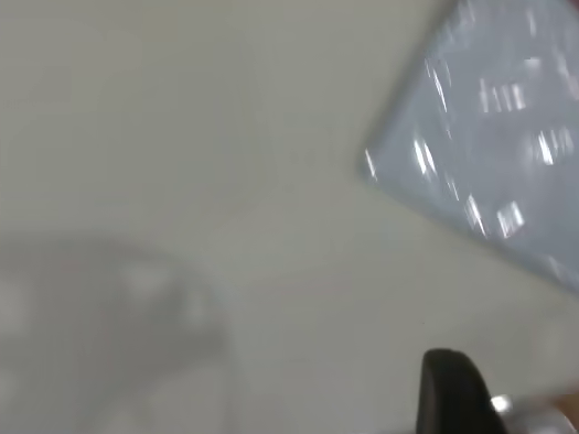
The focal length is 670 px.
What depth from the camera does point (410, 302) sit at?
1.699 ft

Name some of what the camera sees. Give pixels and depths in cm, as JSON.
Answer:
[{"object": "bag", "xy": [527, 136], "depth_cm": 55.0}]

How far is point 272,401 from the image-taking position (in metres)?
0.486

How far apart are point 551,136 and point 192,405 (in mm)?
354

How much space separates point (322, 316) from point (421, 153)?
14.9 cm

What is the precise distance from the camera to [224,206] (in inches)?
19.13

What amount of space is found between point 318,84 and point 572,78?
216mm

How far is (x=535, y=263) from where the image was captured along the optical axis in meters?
0.547

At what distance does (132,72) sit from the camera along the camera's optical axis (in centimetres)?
47.6

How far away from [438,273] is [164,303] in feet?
0.692

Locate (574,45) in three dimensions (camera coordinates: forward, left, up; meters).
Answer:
(0.562, -0.232, 0.140)

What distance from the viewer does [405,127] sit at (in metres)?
0.523

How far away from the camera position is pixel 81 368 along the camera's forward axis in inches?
17.87

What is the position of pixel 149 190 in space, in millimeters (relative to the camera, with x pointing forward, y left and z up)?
(473, 98, 19)

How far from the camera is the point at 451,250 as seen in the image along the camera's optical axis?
0.529 meters
